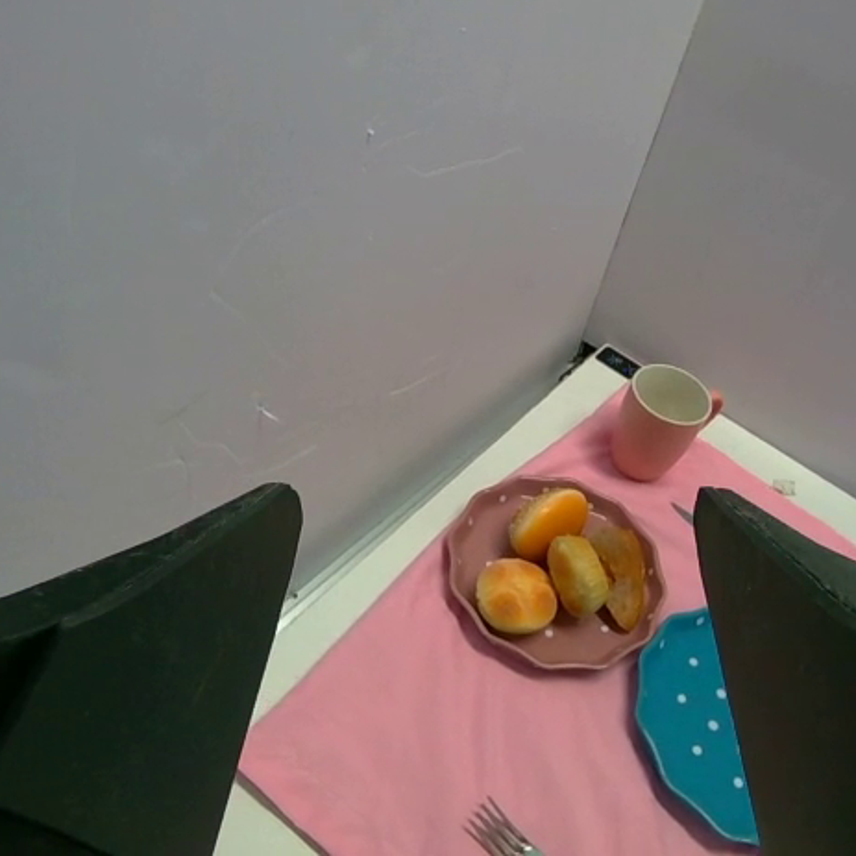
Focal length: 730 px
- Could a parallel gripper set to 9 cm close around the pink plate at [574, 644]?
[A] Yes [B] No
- B
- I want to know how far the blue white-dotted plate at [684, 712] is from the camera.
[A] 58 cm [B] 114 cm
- A
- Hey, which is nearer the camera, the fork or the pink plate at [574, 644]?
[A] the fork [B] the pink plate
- A
